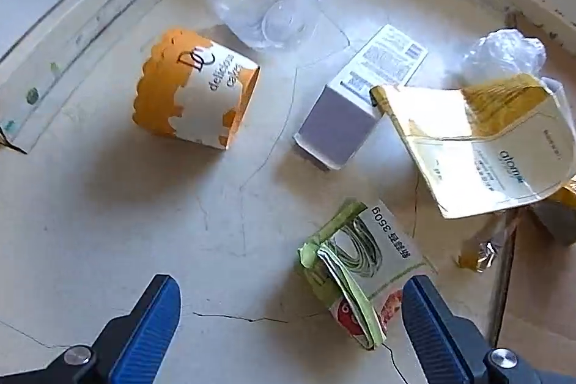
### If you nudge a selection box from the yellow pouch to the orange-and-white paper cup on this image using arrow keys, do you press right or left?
Left.

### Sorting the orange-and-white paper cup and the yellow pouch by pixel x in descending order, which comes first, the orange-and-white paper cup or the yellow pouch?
The yellow pouch.

